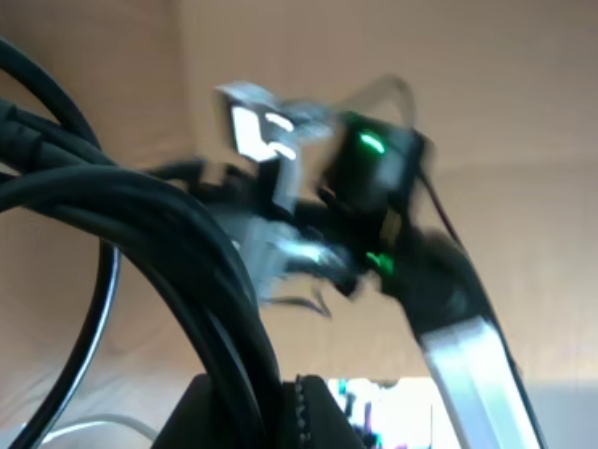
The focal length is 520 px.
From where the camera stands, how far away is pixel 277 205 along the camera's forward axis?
34.7 centimetres

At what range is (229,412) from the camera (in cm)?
7.6

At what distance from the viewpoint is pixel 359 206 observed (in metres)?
0.384

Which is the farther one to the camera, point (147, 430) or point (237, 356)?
point (147, 430)

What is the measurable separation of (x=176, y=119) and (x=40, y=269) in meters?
0.443

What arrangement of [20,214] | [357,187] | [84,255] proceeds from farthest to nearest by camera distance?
[84,255]
[20,214]
[357,187]

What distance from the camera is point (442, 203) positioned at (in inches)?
36.62

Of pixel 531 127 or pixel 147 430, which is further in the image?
pixel 531 127

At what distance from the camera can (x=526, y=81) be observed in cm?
85.9

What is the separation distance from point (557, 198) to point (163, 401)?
2.351ft

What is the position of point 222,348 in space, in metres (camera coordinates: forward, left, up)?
(0.082, 0.012, -0.020)

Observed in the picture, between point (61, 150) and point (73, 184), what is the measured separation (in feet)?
0.051

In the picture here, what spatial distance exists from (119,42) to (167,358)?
46.8cm

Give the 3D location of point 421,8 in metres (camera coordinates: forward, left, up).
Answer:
(0.853, -0.197, 0.348)

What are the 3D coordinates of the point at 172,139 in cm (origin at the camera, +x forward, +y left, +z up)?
(85.7, 21.1, 14.2)

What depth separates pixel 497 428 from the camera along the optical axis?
0.404 metres

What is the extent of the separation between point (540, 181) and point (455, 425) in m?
0.606

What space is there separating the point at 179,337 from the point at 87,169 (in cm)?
81.0

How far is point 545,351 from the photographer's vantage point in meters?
0.963

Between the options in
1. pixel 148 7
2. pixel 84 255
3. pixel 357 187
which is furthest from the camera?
pixel 148 7

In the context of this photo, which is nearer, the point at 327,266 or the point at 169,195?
the point at 169,195

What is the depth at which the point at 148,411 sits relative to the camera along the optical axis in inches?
28.34

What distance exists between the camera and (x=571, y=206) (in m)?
0.902
